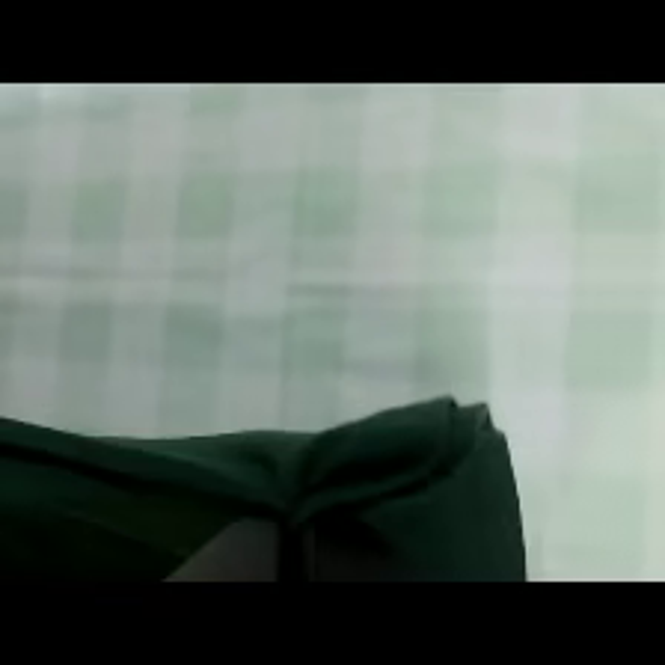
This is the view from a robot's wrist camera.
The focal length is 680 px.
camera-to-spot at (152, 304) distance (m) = 0.44
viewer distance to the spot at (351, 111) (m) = 0.42
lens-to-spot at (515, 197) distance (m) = 0.38
